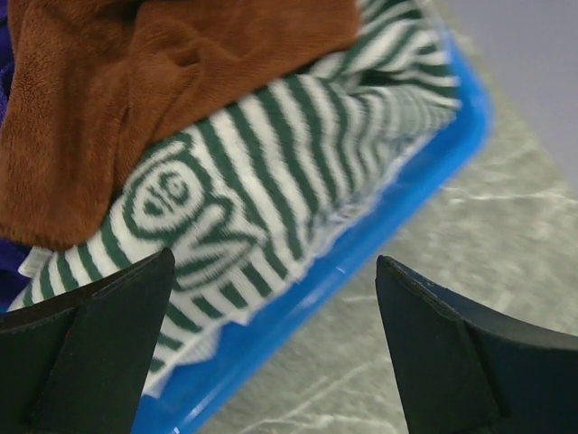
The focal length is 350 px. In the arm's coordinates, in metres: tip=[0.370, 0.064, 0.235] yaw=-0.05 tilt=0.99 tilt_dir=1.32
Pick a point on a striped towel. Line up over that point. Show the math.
Striped towel: at (249, 193)
Going straight down, the gripper lands at: (252, 258)
Gap right in the image ≈ -0.006 m
Gap up in the image ≈ 0.033 m
Image right, in the arm's axes = (cos(yaw), sin(yaw)) = (cos(-0.05), sin(-0.05)) = (0.999, -0.050)
Image up, in the arm's axes = (-sin(yaw), cos(yaw)) = (0.050, 0.999)
Move = gap right × image right + gap up × image up = -0.006 × (0.999, -0.050) + 0.033 × (0.050, 0.999) = (-0.004, 0.033) m
Target = tip + move = (0.370, 0.064) + (-0.004, 0.033) = (0.366, 0.097) m
Distance to move = √((-0.004)² + 0.033²) = 0.033 m
Lined up before moving (within 0.02 m)? 0.033 ≥ 0.02, so no
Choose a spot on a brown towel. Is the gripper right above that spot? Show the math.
Brown towel: at (115, 74)
Going straight down, the gripper lands at: (252, 258)
Gap right in the image ≈ -0.072 m
Gap up in the image ≈ 0.089 m
Image right, in the arm's axes = (cos(yaw), sin(yaw)) = (cos(-0.05), sin(-0.05)) = (0.999, -0.050)
Image up, in the arm's axes = (-sin(yaw), cos(yaw)) = (0.050, 0.999)
Move = gap right × image right + gap up × image up = -0.072 × (0.999, -0.050) + 0.089 × (0.050, 0.999) = (-0.067, 0.093) m
Target = tip + move = (0.370, 0.064) + (-0.067, 0.093) = (0.303, 0.157) m
Distance to move = √((-0.067)² + 0.093²) = 0.115 m
Lined up (within 0.02 m)? 0.115 ≥ 0.02, so no
